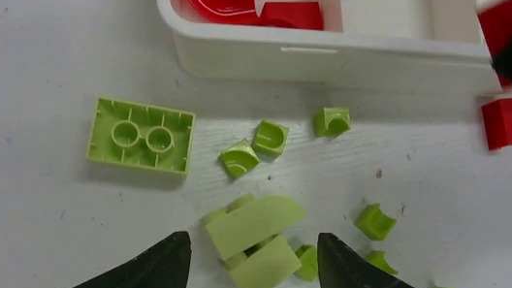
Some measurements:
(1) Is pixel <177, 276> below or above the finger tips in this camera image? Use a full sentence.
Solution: In the camera image, pixel <177, 276> is below the finger tips.
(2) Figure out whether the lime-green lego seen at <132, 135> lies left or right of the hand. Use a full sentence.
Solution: To reach the lime-green lego seen at <132, 135>, the hand has to go left.
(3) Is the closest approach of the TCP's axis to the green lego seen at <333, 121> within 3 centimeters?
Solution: No
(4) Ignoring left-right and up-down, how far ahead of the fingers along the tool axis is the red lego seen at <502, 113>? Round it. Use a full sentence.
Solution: Counting only the direction the gripper points, the red lego seen at <502, 113> is ahead of the jaw tips by 12 centimeters.
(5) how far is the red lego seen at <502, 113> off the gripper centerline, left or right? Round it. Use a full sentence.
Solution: Measured left/right from the fingertips, the red lego seen at <502, 113> sits 16 centimeters right.
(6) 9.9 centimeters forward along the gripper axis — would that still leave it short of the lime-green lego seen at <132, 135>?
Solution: No
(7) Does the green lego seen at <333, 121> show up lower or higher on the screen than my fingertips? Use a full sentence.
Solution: The green lego seen at <333, 121> is higher in the camera image.
